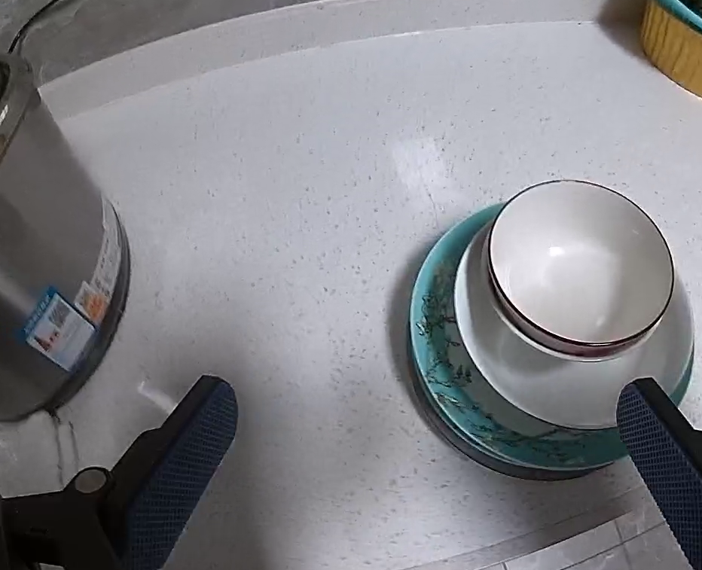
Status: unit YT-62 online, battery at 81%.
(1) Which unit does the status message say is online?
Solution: The unit online is YT-62.
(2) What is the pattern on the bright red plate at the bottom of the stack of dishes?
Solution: The patterned plate is teal, not red; it has branch-like designs.
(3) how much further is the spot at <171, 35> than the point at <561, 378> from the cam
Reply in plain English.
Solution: Estimated 0.241 m.
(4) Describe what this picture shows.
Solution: A white bowl with a dark rim sits on a white dish and a teal patterned plate on a speckled countertop, with a metallic container on the left, part of a yellow container at the top right, and two dark gripper fingers in the foreground.
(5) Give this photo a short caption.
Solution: Stacked dishes on a speckled counter
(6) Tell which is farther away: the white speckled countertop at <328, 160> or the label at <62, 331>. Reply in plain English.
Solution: The white speckled countertop, I'd say.
